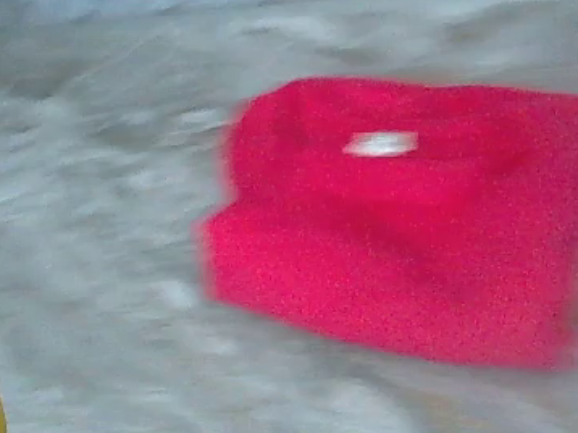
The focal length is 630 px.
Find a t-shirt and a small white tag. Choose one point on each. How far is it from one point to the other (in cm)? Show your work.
T-shirt: pixel (415, 215), depth ≈ 36.8 cm
Small white tag: pixel (380, 144), depth ≈ 39.8 cm
Gap across the image ≈ 4.5 cm
Depth gap = 39.8 - 36.8 = 3.0 cm
Straight-line distance = sqrt(gap across the image^2 + depth gap^2) = sqrt(4.5^2 + 3.0^2) = 5.4 cm
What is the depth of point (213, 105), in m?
0.514
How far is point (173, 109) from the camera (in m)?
0.529
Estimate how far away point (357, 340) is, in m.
0.355
